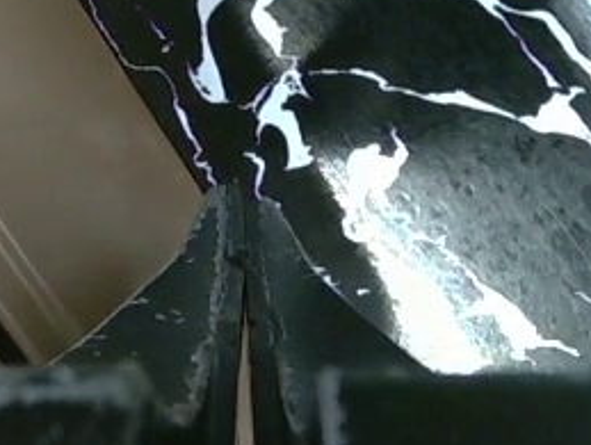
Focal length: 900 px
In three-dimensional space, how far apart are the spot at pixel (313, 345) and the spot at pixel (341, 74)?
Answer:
7.9 centimetres
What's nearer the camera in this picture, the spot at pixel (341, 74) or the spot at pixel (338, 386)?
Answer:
the spot at pixel (338, 386)
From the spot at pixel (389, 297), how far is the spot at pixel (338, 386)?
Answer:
14.2 centimetres
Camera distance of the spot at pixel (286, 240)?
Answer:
12.1 centimetres
